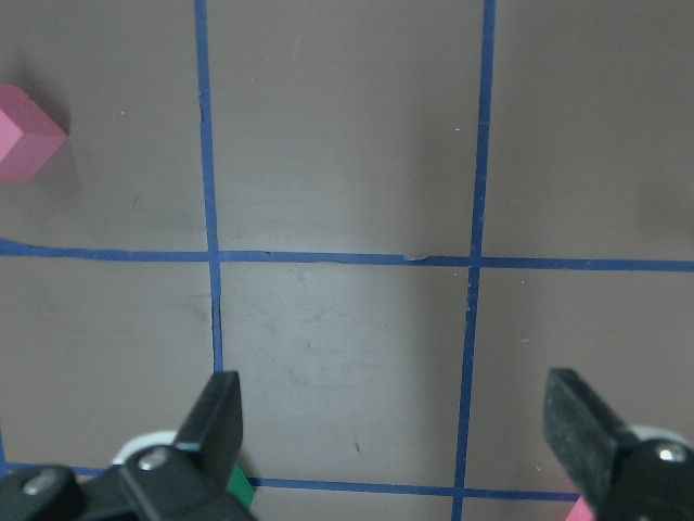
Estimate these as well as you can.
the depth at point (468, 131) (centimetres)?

approximately 43.4 cm

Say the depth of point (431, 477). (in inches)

approximately 20.1 in

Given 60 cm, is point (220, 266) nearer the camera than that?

yes

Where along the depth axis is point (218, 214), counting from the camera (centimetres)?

approximately 46.1 cm

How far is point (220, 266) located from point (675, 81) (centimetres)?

approximately 42.2 cm

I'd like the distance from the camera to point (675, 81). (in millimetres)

approximately 417 mm

